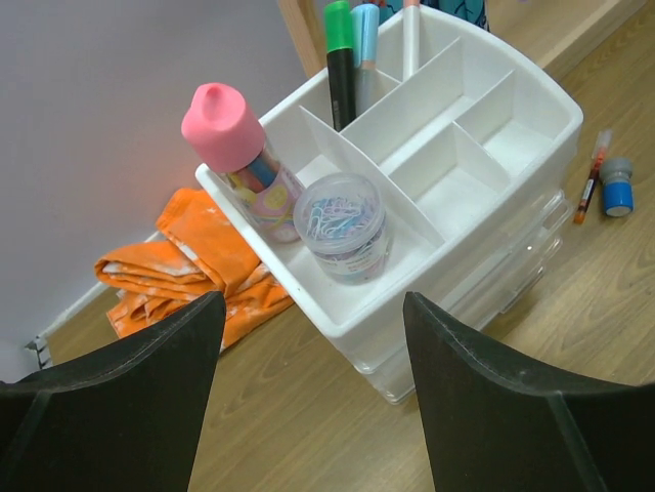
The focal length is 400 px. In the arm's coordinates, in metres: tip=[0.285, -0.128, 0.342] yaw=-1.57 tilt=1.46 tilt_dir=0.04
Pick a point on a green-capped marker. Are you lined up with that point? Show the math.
Green-capped marker: pixel (344, 25)
Where the gripper would land if lowered vertically: (418, 434)
Offset right in the image ≈ 0.010 m (measured parallel to the ground, though from here the point appears left of the landing spot)
Offset up in the image ≈ 0.231 m
Image right, in the arm's axes = (cos(yaw), sin(yaw)) = (cos(-1.57), sin(-1.57)) = (0.001, -1.000)
Image up, in the arm's axes = (-sin(yaw), cos(yaw)) = (1.000, 0.001)
Move = offset right × image right + offset up × image up = 0.010 × (0.001, -1.000) + 0.231 × (1.000, 0.001) = (0.231, -0.010) m
Goal = tip + move = (0.285, -0.128) + (0.231, -0.010) = (0.516, -0.138) m
Distance to move = √(0.231² + (-0.010)²) = 0.231 m
Lined up (within 0.02 m)? 0.231 ≥ 0.02, so no
